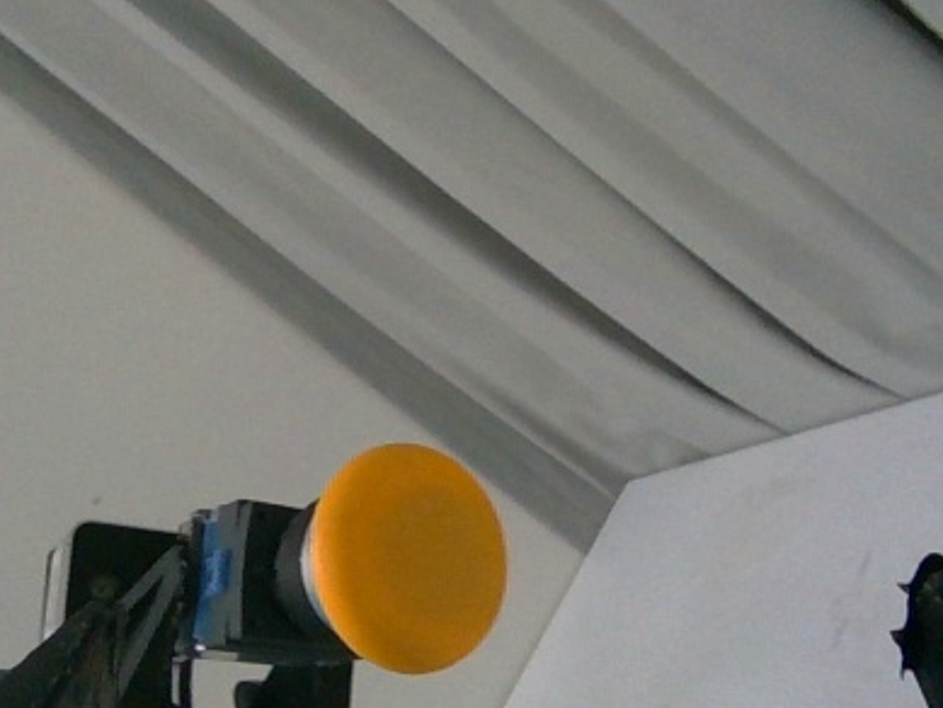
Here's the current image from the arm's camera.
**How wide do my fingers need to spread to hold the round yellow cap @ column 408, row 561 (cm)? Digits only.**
3.2

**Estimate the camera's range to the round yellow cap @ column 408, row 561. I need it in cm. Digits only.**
14.3

